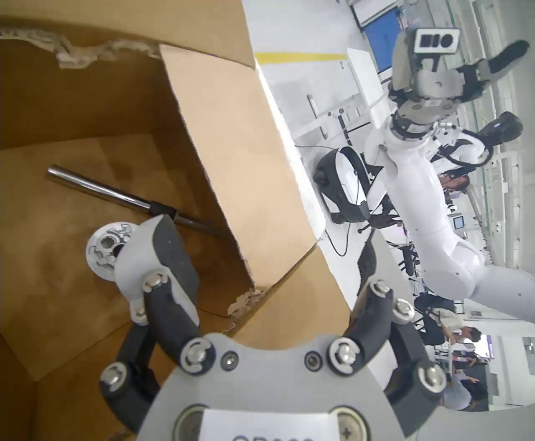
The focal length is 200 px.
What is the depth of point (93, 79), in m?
0.15
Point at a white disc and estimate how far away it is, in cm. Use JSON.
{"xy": [103, 246], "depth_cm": 19.9}
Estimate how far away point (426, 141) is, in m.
0.32
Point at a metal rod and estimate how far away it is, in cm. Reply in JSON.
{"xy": [96, 188], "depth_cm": 21.9}
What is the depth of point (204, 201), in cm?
32.1
